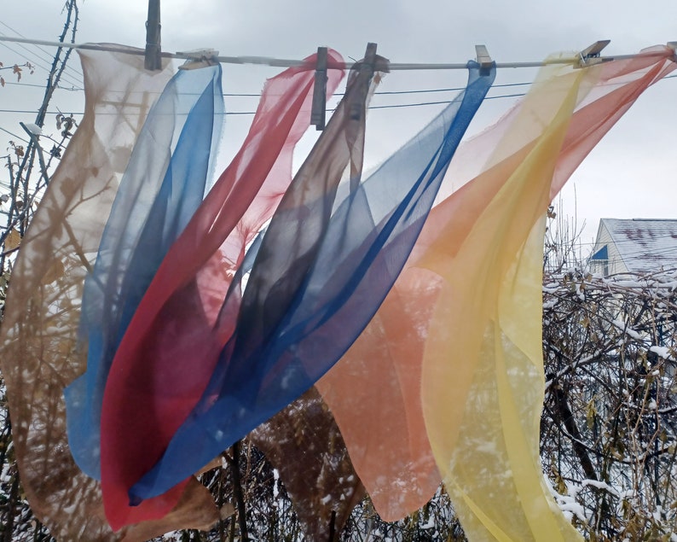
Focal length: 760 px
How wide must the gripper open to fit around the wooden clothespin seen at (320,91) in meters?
0.012 meters.
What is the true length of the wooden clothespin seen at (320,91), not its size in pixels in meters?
0.076 meters.
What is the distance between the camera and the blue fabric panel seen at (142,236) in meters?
0.642 meters.
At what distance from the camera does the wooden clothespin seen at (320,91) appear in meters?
0.691 meters.
